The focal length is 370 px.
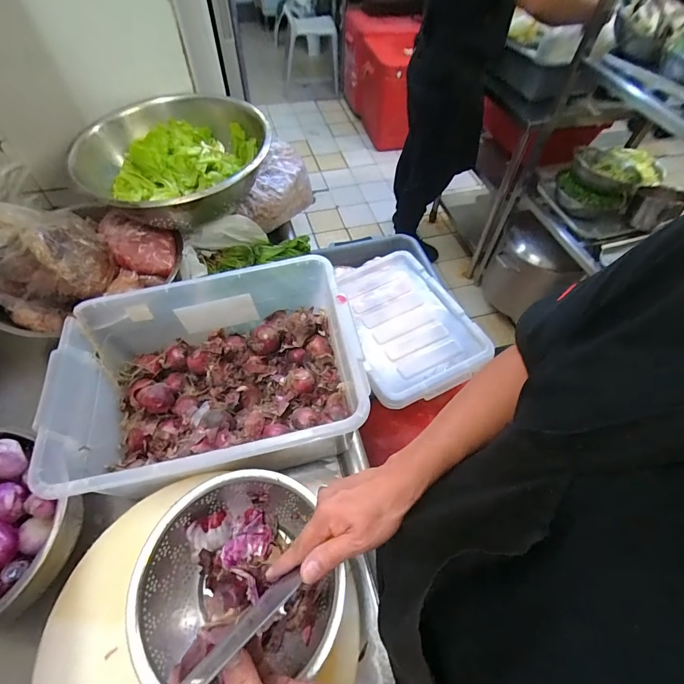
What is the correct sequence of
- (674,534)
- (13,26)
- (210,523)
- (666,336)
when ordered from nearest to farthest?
(674,534) < (666,336) < (210,523) < (13,26)

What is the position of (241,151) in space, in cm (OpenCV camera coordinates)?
(-21.7, -41.1, 81.2)

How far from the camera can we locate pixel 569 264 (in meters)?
1.387

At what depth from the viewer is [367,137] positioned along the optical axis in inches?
100.60

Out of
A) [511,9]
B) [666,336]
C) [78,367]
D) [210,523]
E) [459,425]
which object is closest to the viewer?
[666,336]

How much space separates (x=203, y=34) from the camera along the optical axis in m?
0.847

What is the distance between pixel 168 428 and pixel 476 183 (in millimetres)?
2160

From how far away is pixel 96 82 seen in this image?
881mm

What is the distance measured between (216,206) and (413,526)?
605 mm

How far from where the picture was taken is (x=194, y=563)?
0.476m

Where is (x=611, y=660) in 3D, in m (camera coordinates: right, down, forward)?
(0.132, 0.156, 0.181)

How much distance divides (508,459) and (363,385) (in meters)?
0.235

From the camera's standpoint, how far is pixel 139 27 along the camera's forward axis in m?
0.754

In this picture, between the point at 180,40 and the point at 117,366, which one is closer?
the point at 117,366

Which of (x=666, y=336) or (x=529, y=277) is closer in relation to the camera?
(x=666, y=336)

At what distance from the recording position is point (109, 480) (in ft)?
1.472

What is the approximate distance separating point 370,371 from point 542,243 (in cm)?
104.5

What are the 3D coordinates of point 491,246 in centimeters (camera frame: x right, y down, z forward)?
(74.1, -47.1, 182.4)

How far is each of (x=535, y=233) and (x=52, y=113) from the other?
1556 mm

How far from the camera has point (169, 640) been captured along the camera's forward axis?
0.417 meters

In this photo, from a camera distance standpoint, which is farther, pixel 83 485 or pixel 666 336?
pixel 83 485

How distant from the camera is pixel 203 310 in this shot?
64.8cm

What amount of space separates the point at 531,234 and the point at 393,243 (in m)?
0.742
